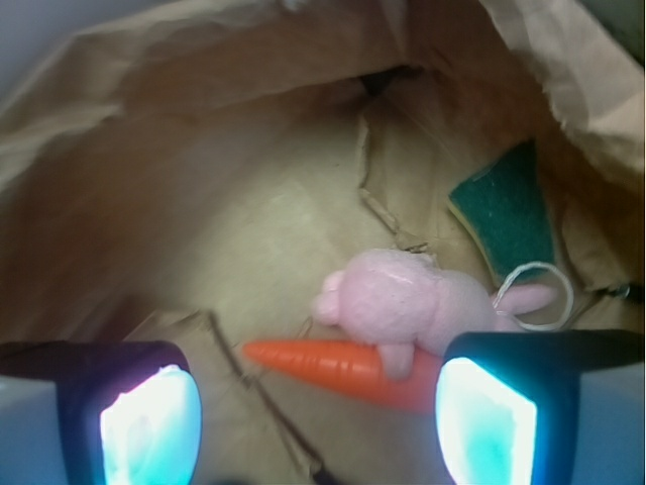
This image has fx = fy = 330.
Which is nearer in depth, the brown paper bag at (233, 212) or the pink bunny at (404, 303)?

pink bunny

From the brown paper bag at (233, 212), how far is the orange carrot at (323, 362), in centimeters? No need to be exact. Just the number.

9

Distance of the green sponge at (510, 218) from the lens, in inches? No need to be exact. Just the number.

6

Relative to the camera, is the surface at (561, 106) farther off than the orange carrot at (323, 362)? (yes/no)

No.

